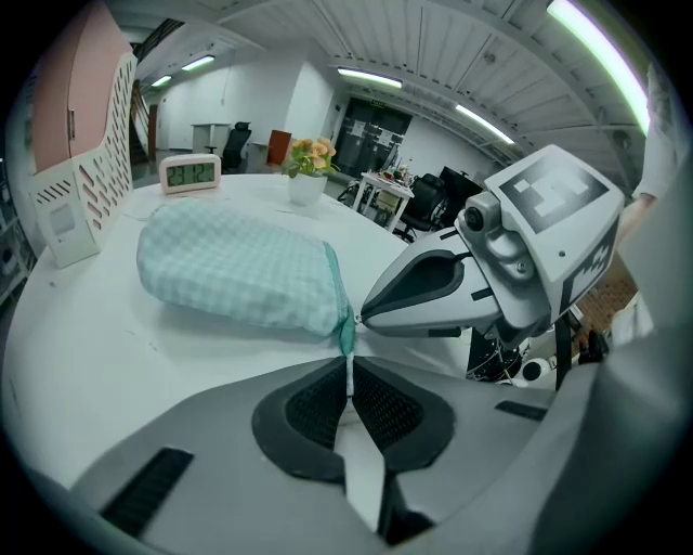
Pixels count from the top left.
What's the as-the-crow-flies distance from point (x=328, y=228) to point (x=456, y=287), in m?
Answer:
They're about 0.248 m apart.
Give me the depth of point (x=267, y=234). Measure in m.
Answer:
Looks like 0.166 m.
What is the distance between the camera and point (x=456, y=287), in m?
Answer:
The camera is 0.101 m from point (x=456, y=287).
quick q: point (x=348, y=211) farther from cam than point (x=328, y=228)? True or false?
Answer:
True
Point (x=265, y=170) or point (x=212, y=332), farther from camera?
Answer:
Point (x=265, y=170) is further.
